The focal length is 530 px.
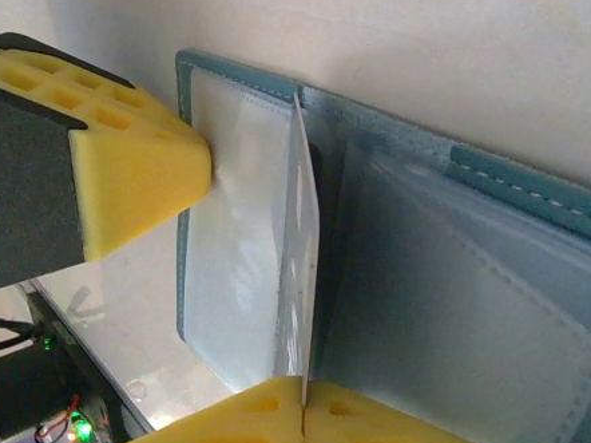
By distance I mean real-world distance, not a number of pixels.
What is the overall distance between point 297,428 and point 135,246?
0.183m

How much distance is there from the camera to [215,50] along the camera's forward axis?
142 mm

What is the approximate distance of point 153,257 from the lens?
0.741 ft

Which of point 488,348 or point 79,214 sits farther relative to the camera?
point 79,214

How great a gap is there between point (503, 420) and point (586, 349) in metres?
0.023

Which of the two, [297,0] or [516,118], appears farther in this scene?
[297,0]

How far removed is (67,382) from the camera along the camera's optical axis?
40.7 centimetres

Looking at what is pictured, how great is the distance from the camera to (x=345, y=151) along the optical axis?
11.0 centimetres

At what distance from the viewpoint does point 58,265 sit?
0.135 metres

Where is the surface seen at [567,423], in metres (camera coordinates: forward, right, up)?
(0.083, 0.043, -0.032)

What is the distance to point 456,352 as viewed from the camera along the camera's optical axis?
0.098 meters

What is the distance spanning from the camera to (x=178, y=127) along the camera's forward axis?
147mm

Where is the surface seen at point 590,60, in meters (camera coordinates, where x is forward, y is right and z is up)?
(0.070, 0.040, 0.022)

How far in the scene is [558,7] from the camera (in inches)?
2.80

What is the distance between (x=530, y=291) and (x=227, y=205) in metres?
0.093

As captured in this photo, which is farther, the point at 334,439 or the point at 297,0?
the point at 297,0

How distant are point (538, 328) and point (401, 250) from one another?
0.095ft

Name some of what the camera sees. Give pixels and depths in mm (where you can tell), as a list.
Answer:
- card holder [503, 184]: 82 mm
- clear pocket [229, 264]
